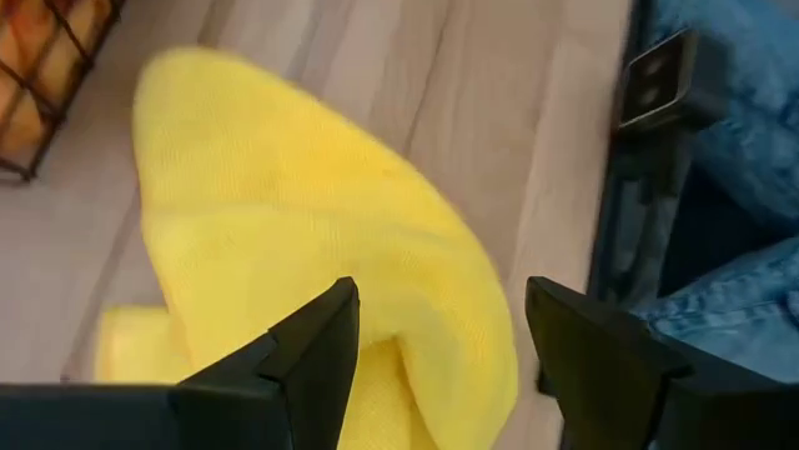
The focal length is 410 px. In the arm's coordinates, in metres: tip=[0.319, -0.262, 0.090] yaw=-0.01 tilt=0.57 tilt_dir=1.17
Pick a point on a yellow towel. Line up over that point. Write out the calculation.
Yellow towel: pixel (287, 206)
Spot straight below the gripper: (390, 301)
Gap right in the picture ≈ -0.044 m
Gap up in the picture ≈ 0.040 m
Picture right, in the arm's axes = (cos(yaw), sin(yaw)) = (cos(-0.01), sin(-0.01)) = (1.000, -0.010)
Picture up, in the arm's axes = (-sin(yaw), cos(yaw)) = (0.010, 1.000)
Move = gap right × picture right + gap up × picture up = -0.044 × (1.000, -0.010) + 0.040 × (0.010, 1.000) = (-0.044, 0.040) m
Target = tip + move = (0.319, -0.262) + (-0.044, 0.040) = (0.275, -0.222) m
Length of the move = √((-0.044)² + 0.040²) = 0.059 m
Lined up before the move (within 0.02 m)? 0.059 ≥ 0.02, so no
